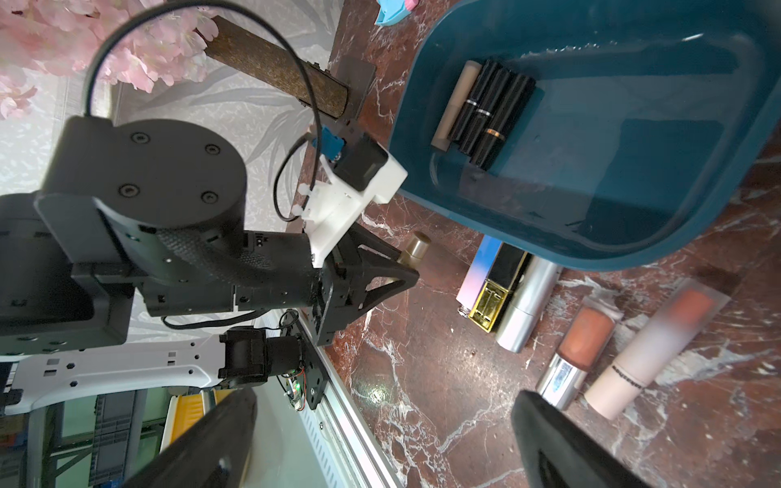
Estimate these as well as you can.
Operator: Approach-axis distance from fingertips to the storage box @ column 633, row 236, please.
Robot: around 10.4 cm
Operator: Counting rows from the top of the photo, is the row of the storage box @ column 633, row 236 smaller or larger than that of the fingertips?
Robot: smaller
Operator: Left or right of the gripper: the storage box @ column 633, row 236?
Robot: right
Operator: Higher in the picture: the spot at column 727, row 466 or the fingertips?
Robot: the fingertips
